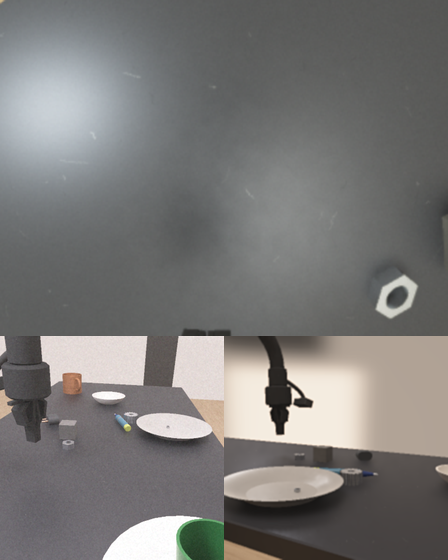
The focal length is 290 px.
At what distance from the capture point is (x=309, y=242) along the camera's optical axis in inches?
5.66

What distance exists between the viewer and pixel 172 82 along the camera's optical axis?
0.136m

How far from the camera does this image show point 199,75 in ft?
0.443

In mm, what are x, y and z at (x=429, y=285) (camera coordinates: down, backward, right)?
(71, -146, 137)

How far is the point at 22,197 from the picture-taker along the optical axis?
144 millimetres

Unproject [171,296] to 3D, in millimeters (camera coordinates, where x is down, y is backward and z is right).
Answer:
(71, -149, -30)

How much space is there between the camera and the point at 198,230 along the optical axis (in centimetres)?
14.4

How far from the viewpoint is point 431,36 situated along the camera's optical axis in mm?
128

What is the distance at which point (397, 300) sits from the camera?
139 millimetres

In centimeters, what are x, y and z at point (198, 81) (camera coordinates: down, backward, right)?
(-4.2, -13.5, -1.2)

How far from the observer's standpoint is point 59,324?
0.154 m

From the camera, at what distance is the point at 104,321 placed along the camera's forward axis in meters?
0.153
